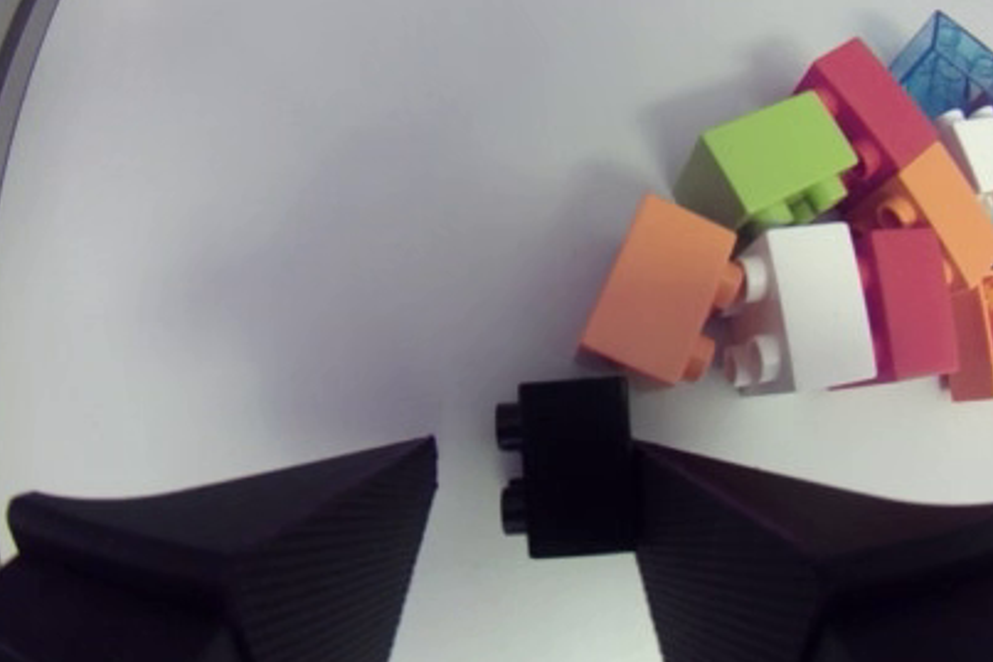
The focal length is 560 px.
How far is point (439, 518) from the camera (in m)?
0.122
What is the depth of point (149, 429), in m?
0.128
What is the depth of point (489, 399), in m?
0.127
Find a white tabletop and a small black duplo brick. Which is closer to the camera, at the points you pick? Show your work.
White tabletop: pixel (262, 183), depth ≈ 14.0 cm
Small black duplo brick: pixel (570, 481), depth ≈ 9.3 cm
Comparison: 9.3 < 14.0
Answer: small black duplo brick
